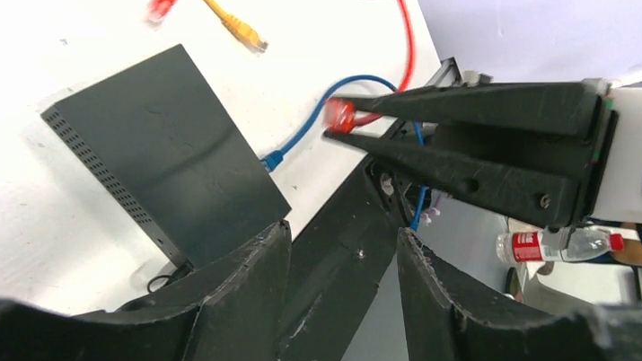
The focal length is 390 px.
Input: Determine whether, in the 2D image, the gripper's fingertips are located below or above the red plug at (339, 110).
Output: below
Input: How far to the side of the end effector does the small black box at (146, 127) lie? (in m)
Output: left: 0.133 meters
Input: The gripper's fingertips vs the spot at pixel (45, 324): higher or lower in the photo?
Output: higher
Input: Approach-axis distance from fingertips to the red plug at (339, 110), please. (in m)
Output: 0.072 meters
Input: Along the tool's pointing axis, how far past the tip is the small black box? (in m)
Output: 0.109 meters
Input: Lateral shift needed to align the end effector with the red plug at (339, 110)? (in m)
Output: left: 0.003 meters
